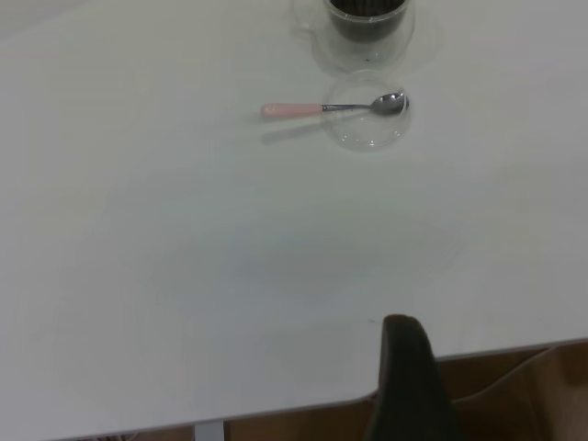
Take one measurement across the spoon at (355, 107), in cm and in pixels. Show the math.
Physical span ≈ 14.1 cm
Opposite edges: (264, 116), (408, 102)
Apparent span = √((408 − 264)² + (116 − 102)²) = 145 px
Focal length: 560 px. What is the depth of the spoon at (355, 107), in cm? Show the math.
Distance = focal length × physical span / apparent span = 560 × 14.1 / 145 = 54.5 cm
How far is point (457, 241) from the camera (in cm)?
49.0
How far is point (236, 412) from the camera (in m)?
0.438
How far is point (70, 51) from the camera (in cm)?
61.8
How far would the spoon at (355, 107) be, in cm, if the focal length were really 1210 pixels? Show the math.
Distance = focal length × physical span / apparent span = 1210 × 14.1 / 145 = 117.7 cm
